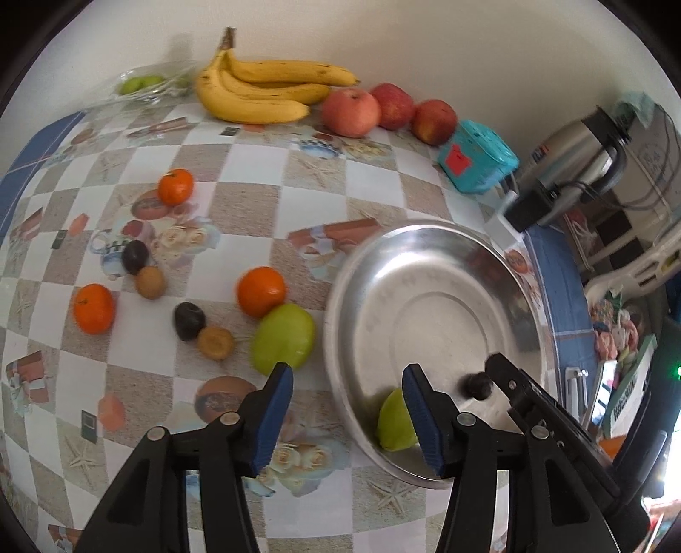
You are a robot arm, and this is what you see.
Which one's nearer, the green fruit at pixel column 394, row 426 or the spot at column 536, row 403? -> The spot at column 536, row 403, it seems.
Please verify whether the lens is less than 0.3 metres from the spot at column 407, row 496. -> yep
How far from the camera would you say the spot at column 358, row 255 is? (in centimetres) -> Somewhere near 18.9 centimetres.
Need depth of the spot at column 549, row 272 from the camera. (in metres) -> Roughly 0.323 metres.
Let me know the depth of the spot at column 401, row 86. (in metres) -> Its depth is about 0.320 metres.
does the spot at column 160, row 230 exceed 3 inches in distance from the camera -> yep
